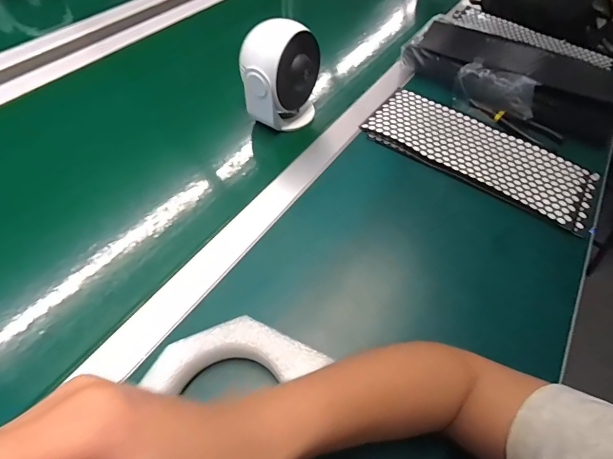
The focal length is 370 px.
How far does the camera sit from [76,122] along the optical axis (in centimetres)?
86.7

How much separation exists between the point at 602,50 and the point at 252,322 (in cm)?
85.6

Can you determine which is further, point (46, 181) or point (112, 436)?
point (46, 181)

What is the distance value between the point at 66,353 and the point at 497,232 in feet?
1.696

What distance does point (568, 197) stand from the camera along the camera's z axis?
18.76 inches

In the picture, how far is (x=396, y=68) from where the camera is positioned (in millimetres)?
654

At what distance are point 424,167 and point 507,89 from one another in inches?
7.88

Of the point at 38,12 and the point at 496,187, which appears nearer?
the point at 496,187

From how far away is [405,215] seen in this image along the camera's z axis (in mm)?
545

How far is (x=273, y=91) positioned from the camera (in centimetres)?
48.4

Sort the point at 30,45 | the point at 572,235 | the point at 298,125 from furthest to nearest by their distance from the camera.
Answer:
the point at 30,45, the point at 298,125, the point at 572,235

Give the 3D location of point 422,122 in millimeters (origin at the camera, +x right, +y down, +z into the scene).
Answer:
(185, -169, 564)

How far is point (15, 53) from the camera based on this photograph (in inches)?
28.62

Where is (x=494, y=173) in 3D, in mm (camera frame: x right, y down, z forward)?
(266, -80, 499)

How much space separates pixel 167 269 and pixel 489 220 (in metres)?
0.416

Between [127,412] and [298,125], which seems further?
[298,125]

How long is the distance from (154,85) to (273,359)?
796 millimetres

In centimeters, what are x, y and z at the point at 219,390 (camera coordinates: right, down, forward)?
(-7.7, 14.7, 34.2)

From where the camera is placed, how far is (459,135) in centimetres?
54.8

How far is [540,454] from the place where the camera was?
214 millimetres

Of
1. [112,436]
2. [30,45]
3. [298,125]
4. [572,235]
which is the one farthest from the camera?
[30,45]

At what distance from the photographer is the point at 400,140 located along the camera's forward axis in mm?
530

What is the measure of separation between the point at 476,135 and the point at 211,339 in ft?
1.560
